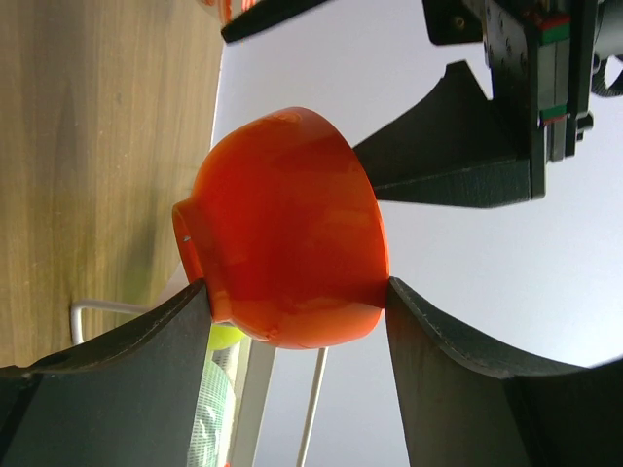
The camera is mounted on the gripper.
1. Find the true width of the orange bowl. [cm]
The orange bowl has a width of 7.7 cm.
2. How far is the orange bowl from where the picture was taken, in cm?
Looking through the camera, the orange bowl is about 13.2 cm away.
